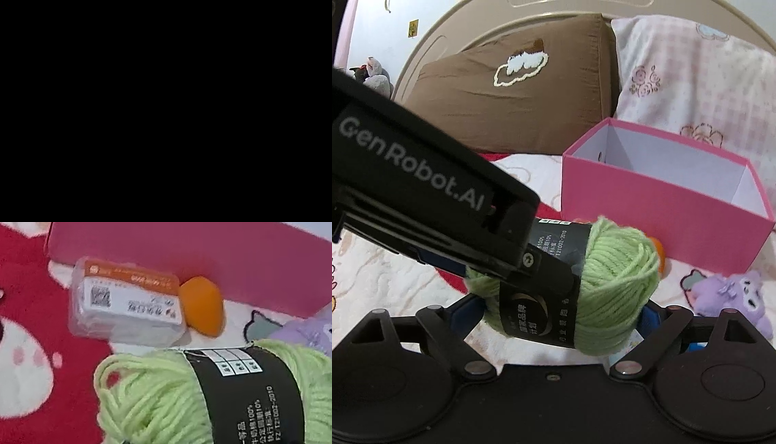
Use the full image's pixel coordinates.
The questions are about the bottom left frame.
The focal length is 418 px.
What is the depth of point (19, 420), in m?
0.245
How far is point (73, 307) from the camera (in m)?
0.289
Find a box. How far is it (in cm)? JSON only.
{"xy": [208, 230], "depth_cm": 31.2}
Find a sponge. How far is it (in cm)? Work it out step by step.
Location: (203, 301)
Endpoints: (195, 277), (212, 337)
Span in pixels = √((212 − 195)² + (337 − 277)²) = 62 px
Actual span ≈ 5.4 cm
Distance = focal length × actual span ÷ span in pixels = 418 × 5.4 ÷ 62 = 36.4 cm
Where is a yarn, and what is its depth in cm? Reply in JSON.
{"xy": [224, 424], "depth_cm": 14.1}
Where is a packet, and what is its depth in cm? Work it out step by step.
Location: (124, 301)
Endpoints: (70, 294), (184, 316)
Span in pixels = √((184 − 70)² + (316 − 294)²) = 116 px
Actual span ≈ 9.0 cm
Distance = focal length × actual span ÷ span in pixels = 418 × 9.0 ÷ 116 = 32.4 cm
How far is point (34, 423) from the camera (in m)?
0.249
